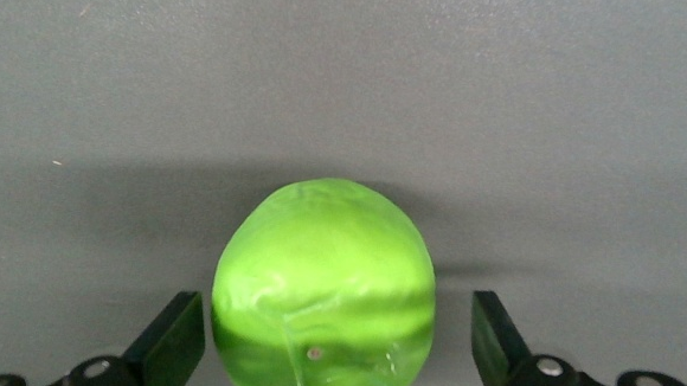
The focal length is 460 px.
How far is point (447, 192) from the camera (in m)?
0.190
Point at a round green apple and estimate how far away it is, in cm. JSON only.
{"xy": [322, 303], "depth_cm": 12.6}
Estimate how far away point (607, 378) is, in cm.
20.2
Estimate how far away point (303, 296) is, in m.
0.126
